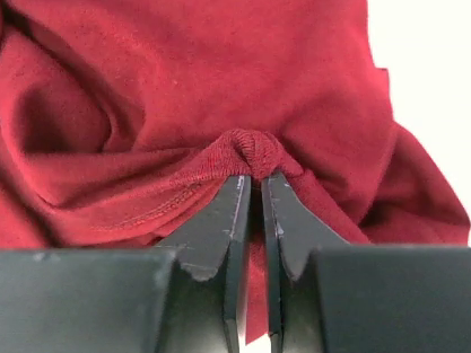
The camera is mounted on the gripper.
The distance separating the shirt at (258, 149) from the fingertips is 1.8 cm.
